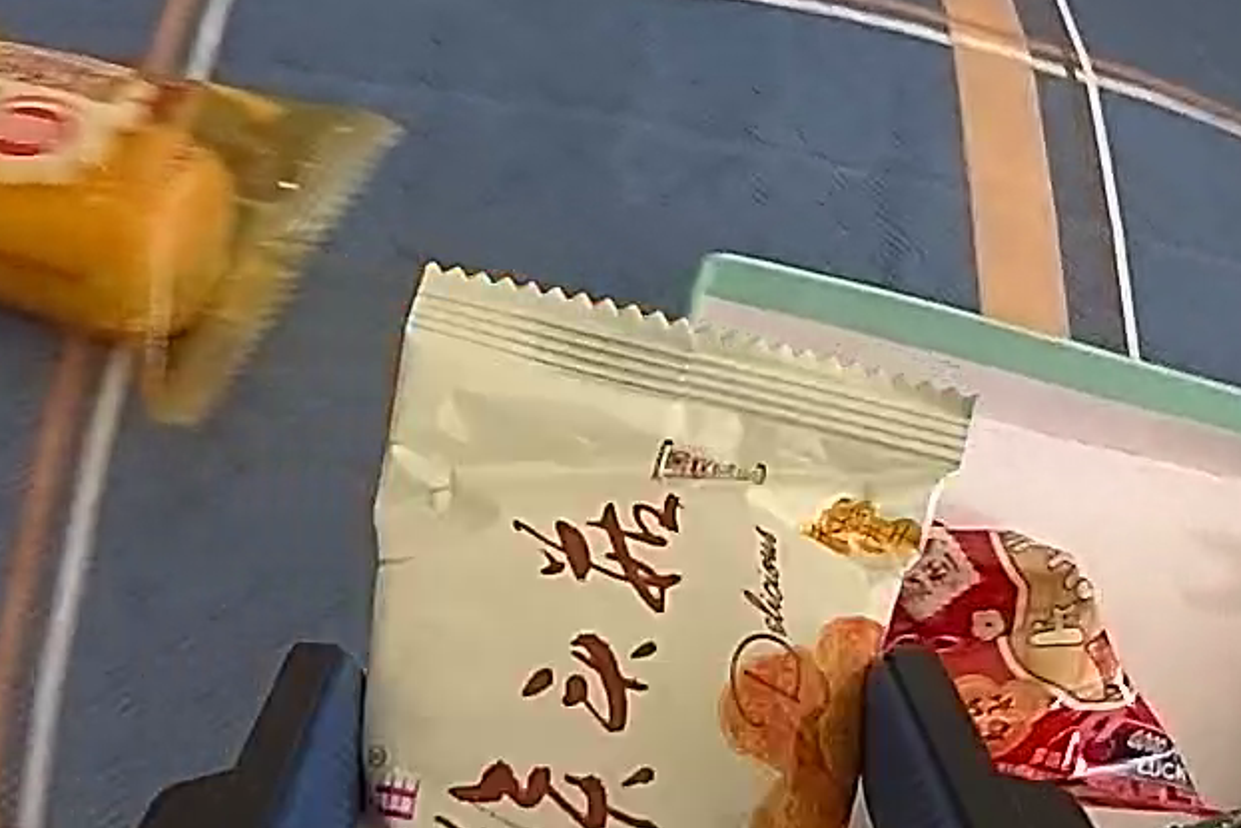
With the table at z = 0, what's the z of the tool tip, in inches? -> 3.6
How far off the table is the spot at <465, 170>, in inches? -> 0.0
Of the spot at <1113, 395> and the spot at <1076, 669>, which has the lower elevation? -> spot at <1113, 395>
